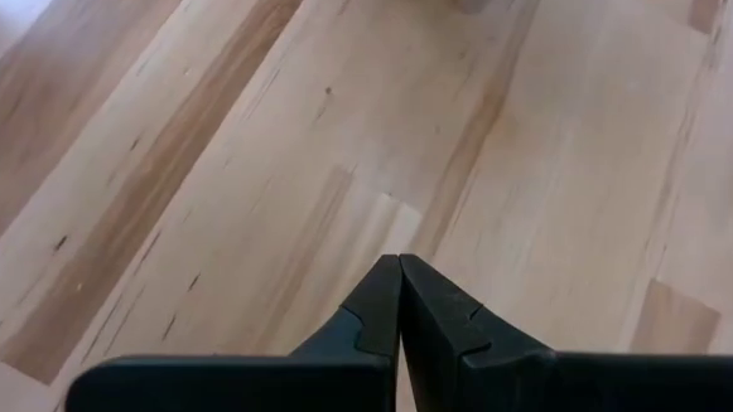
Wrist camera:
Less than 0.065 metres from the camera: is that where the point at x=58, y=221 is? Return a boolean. false
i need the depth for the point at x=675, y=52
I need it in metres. 0.192 metres
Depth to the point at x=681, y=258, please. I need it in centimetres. 16.8 centimetres
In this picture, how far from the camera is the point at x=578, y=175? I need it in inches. 6.8 inches
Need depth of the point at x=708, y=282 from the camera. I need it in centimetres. 16.7 centimetres
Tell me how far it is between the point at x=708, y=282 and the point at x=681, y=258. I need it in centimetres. 1.4 centimetres
